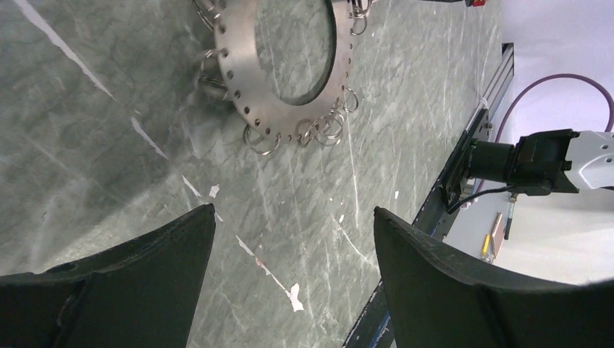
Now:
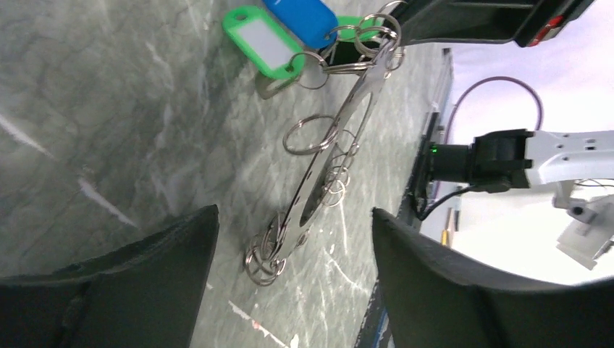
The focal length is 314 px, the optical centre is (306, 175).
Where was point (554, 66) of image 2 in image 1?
out of view
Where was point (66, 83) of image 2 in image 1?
[128, 51]
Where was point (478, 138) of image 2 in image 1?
[524, 138]
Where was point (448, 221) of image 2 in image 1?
[494, 226]
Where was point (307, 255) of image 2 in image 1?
[314, 217]
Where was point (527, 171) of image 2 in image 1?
[568, 173]
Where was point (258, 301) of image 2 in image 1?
[262, 243]
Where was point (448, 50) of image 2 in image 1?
[510, 45]
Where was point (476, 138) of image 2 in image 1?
[521, 138]
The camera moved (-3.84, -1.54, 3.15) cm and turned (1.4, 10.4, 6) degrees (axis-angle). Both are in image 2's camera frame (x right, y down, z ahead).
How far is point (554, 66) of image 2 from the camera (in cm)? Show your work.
In image 1: out of view, so can't triangulate
Depth ≈ 60.7 cm
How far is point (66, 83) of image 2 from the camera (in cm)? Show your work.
In image 1: (128, 51)
Lens distortion: small
Corrected for the turn = (128, 51) rotated by (-1.4, -10.4, -6) degrees = (31, 68)
Disparity in x = 31 - 66 = -35 px
Pixels from centre = 31 - 306 = -275 px
Depth = (focal length * move right - pixels from centre * move ahead) / disparity = (314 * (-3.84) - (-275) * 3.15) / (-35) = (-1205.76 - (-866.25)) / (-35) = -339.51 / (-35) = 9.7 cm
